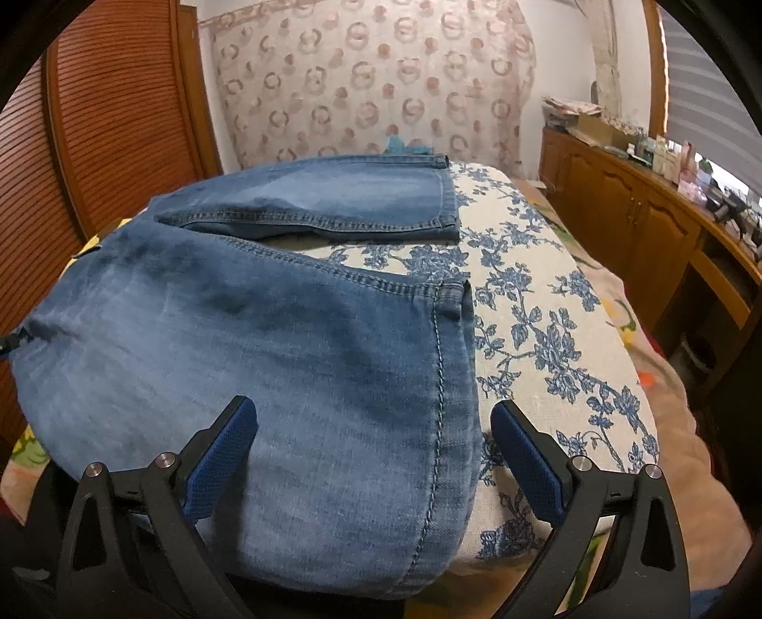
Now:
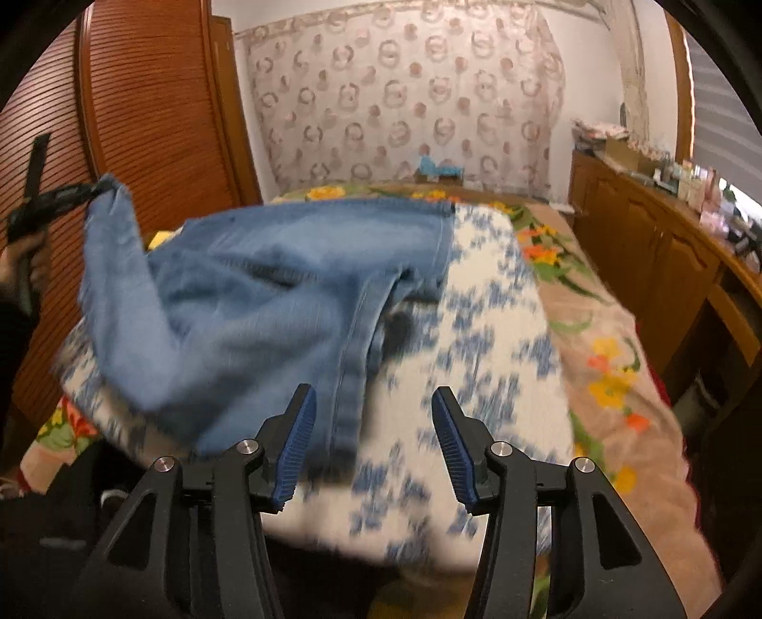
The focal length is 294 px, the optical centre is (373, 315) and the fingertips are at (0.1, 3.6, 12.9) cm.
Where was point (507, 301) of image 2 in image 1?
[529, 240]
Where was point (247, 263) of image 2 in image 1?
[227, 210]
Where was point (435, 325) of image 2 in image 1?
[462, 260]
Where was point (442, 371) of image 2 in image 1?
[486, 307]
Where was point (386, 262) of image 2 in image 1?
[388, 206]
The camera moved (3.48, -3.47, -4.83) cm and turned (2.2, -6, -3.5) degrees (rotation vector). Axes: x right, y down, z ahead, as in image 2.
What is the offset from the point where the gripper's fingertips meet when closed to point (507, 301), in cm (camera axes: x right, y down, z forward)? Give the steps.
Match in image 1: (529, 240)
Lens distortion: too large to triangulate
Estimated depth ~ 25.9 cm
Right of the camera ~ 12.8 cm
Down from the camera ~ -1.4 cm
Offset = (right, down, depth) - fingertips = (12.8, -1.4, 25.9) - (0.1, 3.6, 12.9) = (12.7, -5.0, 13.0) cm
Would closing now pinch that exact spot? no
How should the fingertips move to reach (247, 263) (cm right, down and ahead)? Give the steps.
Match in image 1: (227, 210)
Lens distortion: too large to triangulate
Estimated depth ~ 29.4 cm
Right of the camera ~ -13.6 cm
Down from the camera ~ -5.7 cm
Offset = (right, down, depth) - fingertips = (-13.6, -5.7, 29.4) - (0.1, 3.6, 12.9) = (-13.7, -9.3, 16.5) cm
Would closing now pinch that exact spot? no
